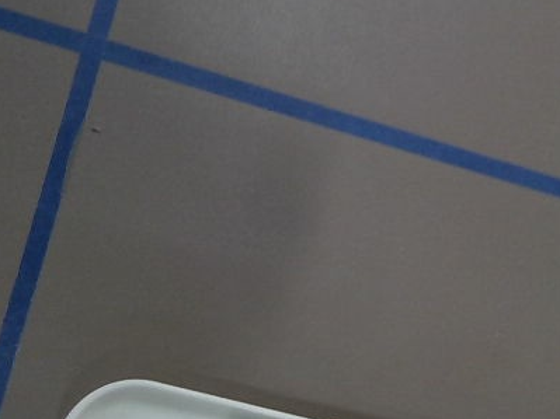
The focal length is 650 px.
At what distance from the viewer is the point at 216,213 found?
0.32m

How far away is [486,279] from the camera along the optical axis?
0.35 meters

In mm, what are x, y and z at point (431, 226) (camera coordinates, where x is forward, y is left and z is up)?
(347, -79, -9)

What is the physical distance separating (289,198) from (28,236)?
12.8cm

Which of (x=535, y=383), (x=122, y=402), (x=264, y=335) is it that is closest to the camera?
(x=122, y=402)

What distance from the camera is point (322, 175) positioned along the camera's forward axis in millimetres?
335

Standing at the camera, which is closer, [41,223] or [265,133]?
[41,223]

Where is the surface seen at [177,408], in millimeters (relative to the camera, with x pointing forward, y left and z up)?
(303, 49, -95)

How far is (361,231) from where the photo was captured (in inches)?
13.28

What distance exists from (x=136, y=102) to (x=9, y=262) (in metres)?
0.10

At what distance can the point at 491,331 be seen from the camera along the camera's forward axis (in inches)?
13.74

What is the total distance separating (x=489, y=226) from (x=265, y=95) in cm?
13.8

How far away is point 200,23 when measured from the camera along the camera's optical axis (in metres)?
0.33

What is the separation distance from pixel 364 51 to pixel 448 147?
0.07m

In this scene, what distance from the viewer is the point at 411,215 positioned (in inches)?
13.56

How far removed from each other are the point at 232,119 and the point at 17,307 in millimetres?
138

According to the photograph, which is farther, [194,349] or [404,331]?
[404,331]

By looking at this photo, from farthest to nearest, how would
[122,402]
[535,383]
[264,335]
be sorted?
1. [535,383]
2. [264,335]
3. [122,402]

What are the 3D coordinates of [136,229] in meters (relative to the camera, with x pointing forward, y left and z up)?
(0.310, 0.069, -0.009)

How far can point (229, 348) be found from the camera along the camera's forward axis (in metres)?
0.32

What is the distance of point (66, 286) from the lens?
11.80 inches

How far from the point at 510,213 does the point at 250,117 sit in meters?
0.15

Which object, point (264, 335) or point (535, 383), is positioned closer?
point (264, 335)
